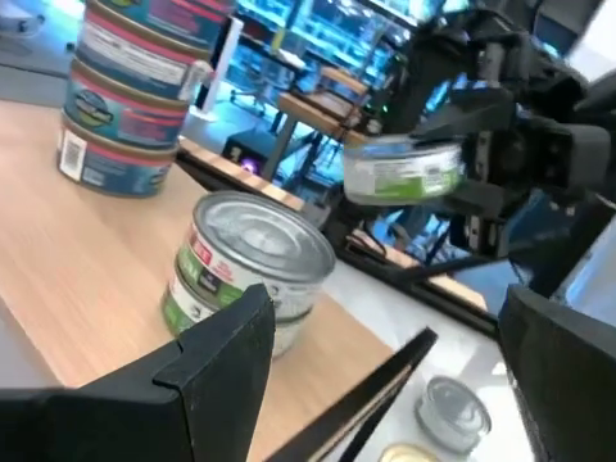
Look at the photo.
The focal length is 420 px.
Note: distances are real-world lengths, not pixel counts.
The segment joining point x=80, y=50 and point x=32, y=58 has a length of 3.66 m.
A string stretched from point x=345, y=60 to point x=290, y=94 would measure 1.89 m.
Point x=589, y=162 and point x=580, y=198 sit about 0.03 m from each other.
Seen from the camera, point x=265, y=53 lies at a depth of 3.72 m.
Along the camera's viewing axis, point x=580, y=198 is 0.30 m out.
Looking through the camera, point x=589, y=162 is about 0.29 m away.
Point x=32, y=58 sits 3.24 m from the camera.
